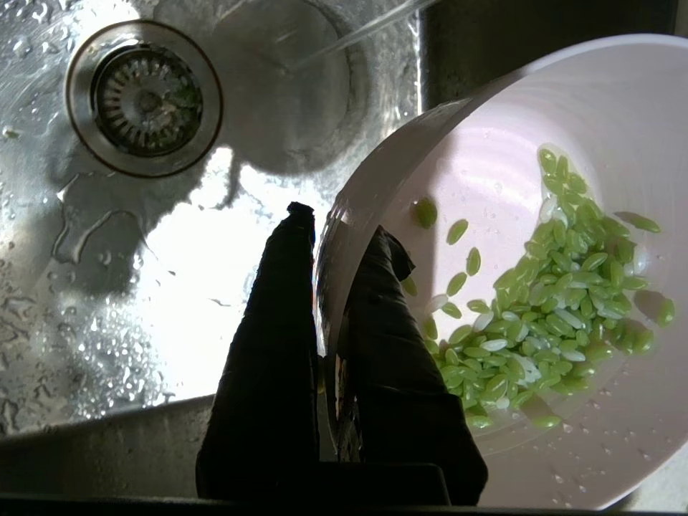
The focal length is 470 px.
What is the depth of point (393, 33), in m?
0.388
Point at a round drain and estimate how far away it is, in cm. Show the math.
Position in the image: (142, 90)
Edge pixels: (66, 99), (221, 99)
Apparent span = 221 - 66 = 155 px
Actual span ≈ 11.7 cm
Distance = focal length * actual span / apparent span = 470 * 11.7 / 155 = 35.5 cm
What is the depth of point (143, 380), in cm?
43.4
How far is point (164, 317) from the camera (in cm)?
42.0
